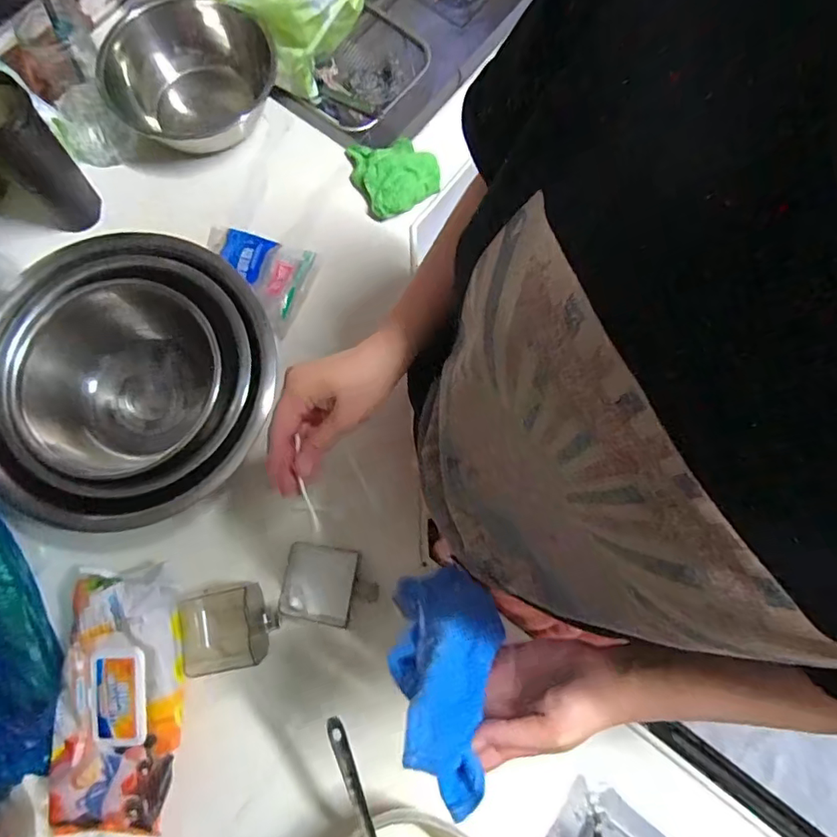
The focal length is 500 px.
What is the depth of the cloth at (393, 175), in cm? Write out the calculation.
Edge pixels: (349, 179), (440, 179)
Real span ≈ 12.5 cm
Span in pixels = 440 − 349 = 91 px
Distance = focal length × real span / span in pixels = 500 × 12.5 / 91 = 68.7 cm
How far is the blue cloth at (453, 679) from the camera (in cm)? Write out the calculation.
Edge pixels: (477, 582), (453, 821)
Real span ≈ 19.6 cm
Span in pixels = √((477 − 453)² + (821 − 582)²) = 240 px
Distance = focal length × real span / span in pixels = 500 × 19.6 / 240 = 40.8 cm
